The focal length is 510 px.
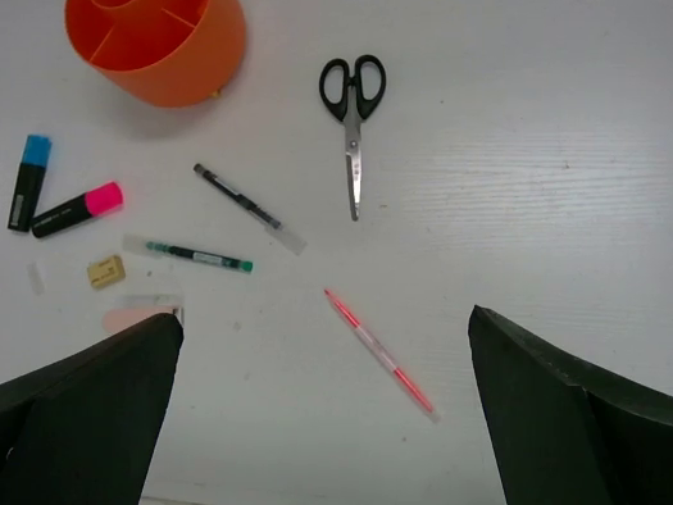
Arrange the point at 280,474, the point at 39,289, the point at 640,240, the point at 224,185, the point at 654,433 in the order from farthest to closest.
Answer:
the point at 39,289 > the point at 224,185 > the point at 280,474 > the point at 640,240 > the point at 654,433

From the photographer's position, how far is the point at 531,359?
0.100 m

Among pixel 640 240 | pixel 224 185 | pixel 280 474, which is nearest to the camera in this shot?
pixel 640 240

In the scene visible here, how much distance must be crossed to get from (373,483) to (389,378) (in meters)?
0.087

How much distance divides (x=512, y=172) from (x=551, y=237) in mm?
66

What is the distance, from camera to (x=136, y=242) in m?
0.508

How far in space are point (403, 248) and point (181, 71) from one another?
0.250 m

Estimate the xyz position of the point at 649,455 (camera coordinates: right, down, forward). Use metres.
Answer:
(0.039, 0.025, 0.062)

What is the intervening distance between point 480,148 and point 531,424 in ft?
1.249

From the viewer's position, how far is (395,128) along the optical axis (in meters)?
0.469

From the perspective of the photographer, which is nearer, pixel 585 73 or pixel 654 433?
pixel 654 433

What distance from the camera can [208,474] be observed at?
452mm

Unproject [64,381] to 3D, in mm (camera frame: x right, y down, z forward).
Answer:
(-50, 24, 92)

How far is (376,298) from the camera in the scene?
446 millimetres

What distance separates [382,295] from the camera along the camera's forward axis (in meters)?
0.445

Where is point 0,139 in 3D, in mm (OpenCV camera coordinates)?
(-379, -128, 569)

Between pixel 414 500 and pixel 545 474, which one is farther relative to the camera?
pixel 414 500

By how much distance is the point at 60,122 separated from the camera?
0.555 m

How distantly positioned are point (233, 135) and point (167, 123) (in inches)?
3.05

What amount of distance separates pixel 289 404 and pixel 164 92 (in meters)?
0.306

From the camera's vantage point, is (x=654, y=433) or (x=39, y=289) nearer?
(x=654, y=433)

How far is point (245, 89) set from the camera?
0.511 m

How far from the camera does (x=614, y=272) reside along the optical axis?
0.407 m
